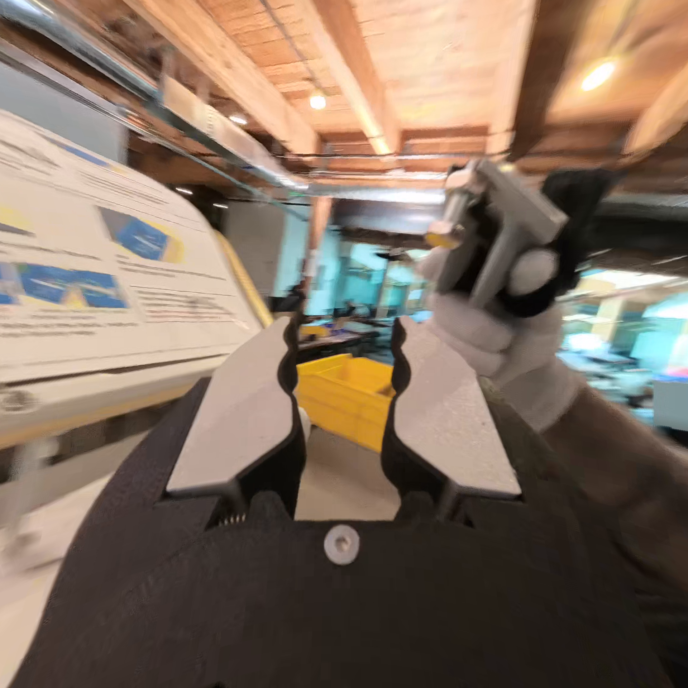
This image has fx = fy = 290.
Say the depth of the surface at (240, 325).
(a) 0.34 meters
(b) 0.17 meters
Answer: (a) 0.34 meters
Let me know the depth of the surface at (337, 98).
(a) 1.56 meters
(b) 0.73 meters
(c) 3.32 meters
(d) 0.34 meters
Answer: (c) 3.32 meters
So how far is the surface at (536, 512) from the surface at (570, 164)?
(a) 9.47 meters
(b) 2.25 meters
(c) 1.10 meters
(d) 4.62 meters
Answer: (d) 4.62 meters
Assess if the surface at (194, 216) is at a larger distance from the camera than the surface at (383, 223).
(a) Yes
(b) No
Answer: (b) No
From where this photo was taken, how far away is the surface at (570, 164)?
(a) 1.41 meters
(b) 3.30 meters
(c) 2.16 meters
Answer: (b) 3.30 meters
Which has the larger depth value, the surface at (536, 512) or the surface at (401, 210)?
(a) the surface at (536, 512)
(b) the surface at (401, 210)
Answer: (b) the surface at (401, 210)
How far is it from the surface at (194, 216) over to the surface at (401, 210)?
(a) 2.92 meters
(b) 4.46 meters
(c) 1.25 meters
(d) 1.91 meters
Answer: (b) 4.46 meters
